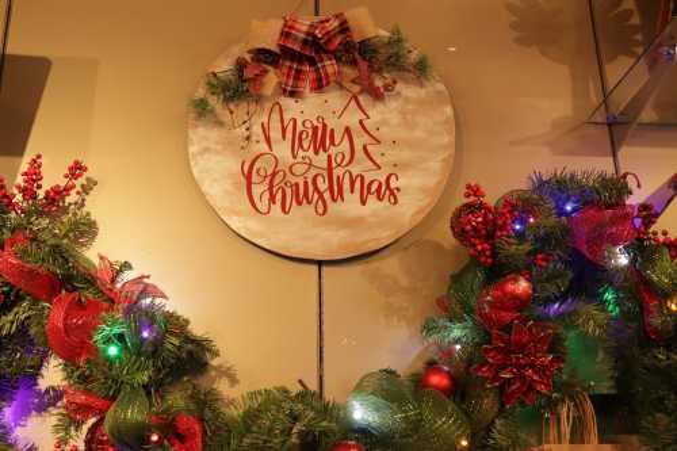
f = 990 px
How much is the distance from the red berry sprig at pixel (64, 190) to the burlap ribbon at pixel (306, 49)?

0.43 m

The green mesh ribbon at pixel (406, 415) or the red berry sprig at pixel (64, 190), farther from camera?

the red berry sprig

the depth at the burlap ribbon at pixel (306, 49)?

1.54 m

How far off is the pine sprig at pixel (454, 331) from whoever took this picture?

1.34 m

What's the z-distance of the spot at (409, 335) from the camera?

1.44 m

